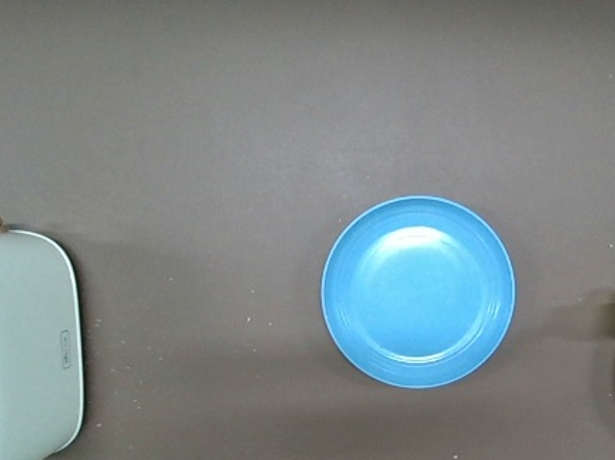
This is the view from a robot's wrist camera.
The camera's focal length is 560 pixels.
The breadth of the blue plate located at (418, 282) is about 7.9 inches.
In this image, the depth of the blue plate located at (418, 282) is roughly 23.0 inches.
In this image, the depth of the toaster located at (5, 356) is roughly 17.7 inches.
